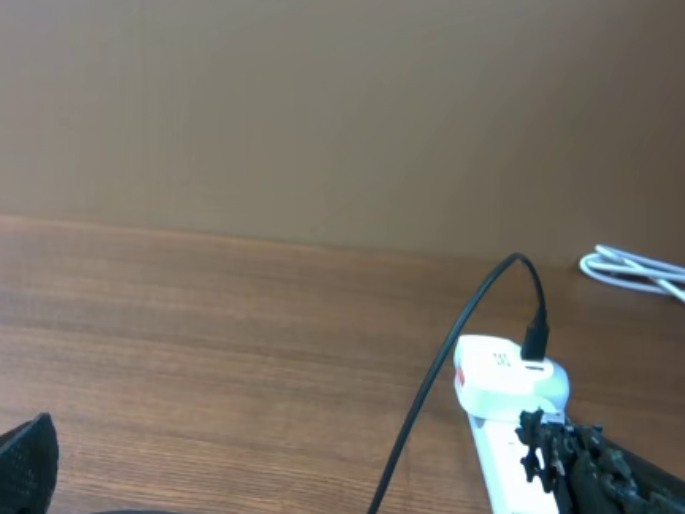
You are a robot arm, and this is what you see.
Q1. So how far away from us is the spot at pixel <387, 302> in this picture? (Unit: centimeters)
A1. The spot at pixel <387, 302> is at a depth of 52.5 cm.

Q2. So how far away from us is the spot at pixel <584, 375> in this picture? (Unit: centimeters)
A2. The spot at pixel <584, 375> is at a depth of 45.1 cm.

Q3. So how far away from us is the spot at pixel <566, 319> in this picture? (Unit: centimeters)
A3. The spot at pixel <566, 319> is at a depth of 53.4 cm.

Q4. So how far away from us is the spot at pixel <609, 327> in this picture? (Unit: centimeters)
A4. The spot at pixel <609, 327> is at a depth of 53.1 cm.

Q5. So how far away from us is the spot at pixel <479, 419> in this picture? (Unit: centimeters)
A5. The spot at pixel <479, 419> is at a depth of 35.6 cm.

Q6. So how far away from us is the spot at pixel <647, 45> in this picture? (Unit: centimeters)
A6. The spot at pixel <647, 45> is at a depth of 54.6 cm.

